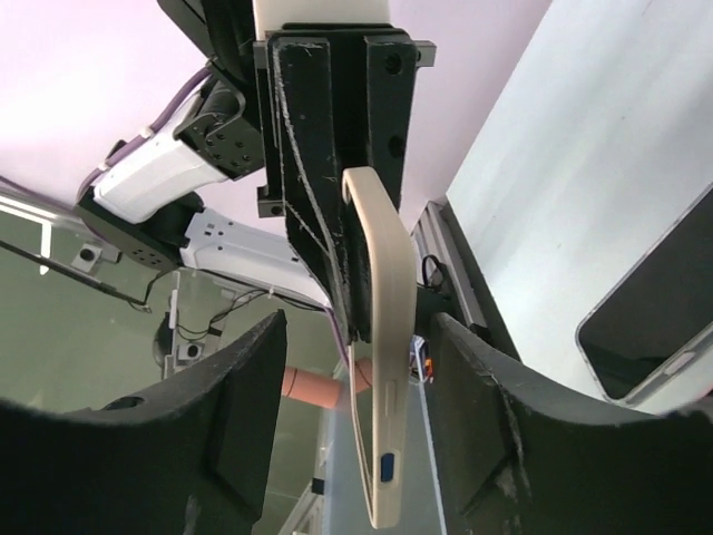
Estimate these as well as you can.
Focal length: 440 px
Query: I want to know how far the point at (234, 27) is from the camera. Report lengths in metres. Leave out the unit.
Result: 0.233
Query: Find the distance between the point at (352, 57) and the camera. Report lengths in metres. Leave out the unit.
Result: 0.181
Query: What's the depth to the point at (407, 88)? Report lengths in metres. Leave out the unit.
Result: 0.181
